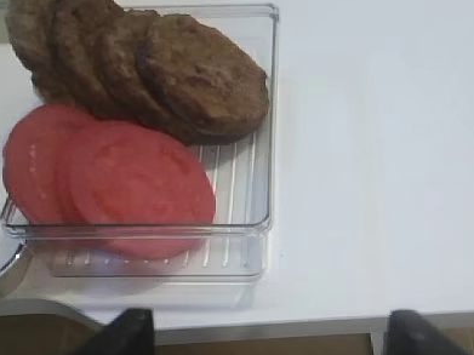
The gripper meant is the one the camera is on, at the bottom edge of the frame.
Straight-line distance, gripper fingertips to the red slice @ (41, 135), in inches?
9.3 in
